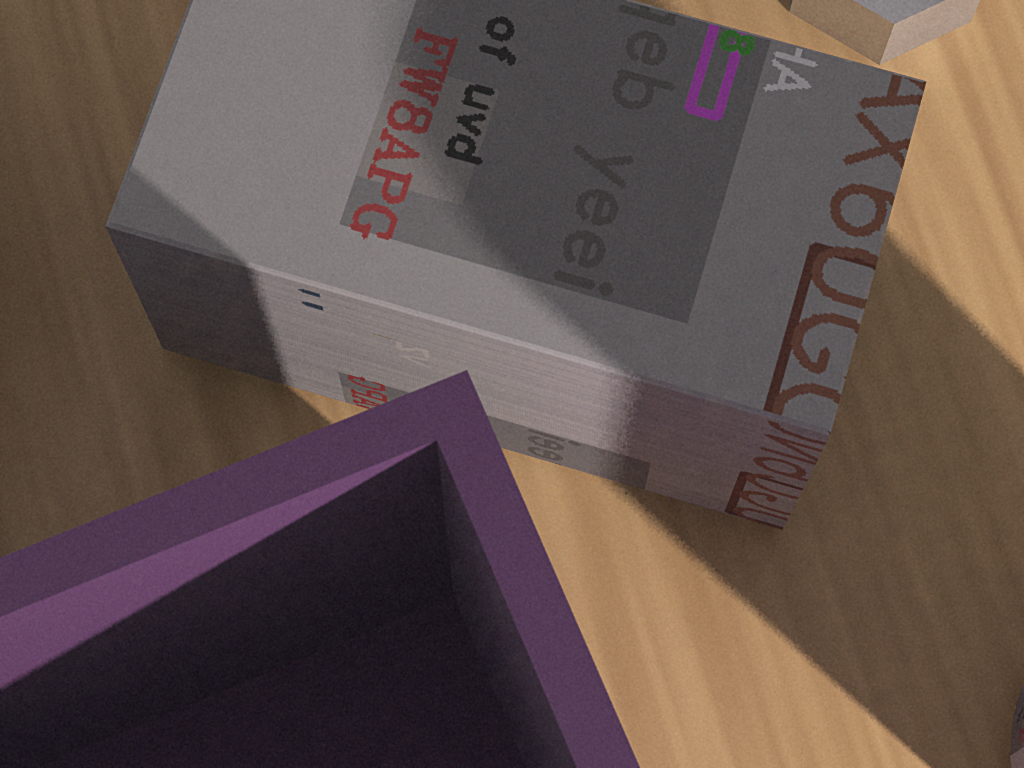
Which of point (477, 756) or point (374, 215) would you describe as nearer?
point (374, 215)

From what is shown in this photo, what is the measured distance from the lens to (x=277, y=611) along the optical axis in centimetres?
41.0

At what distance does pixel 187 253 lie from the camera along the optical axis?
409mm

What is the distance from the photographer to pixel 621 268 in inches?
15.97

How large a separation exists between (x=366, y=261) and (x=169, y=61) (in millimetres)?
52

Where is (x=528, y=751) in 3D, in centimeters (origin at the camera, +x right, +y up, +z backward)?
(0.3, -6.6, -42.5)

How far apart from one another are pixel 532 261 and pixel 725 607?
0.095 m

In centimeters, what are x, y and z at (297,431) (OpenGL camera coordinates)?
(-4.3, -1.0, -47.3)

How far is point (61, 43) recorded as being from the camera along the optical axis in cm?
49.7

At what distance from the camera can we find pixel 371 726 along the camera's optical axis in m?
0.453

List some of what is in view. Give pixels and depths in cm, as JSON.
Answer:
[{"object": "box", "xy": [526, 223], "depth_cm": 40.8}]

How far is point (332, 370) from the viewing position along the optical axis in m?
0.454

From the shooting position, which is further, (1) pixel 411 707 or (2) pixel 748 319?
(1) pixel 411 707

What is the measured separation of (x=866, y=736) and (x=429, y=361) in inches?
4.50

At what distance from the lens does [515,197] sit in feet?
1.343

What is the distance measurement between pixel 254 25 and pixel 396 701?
0.132m

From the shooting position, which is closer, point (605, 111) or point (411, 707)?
point (605, 111)

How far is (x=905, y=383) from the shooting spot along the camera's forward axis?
1.562ft
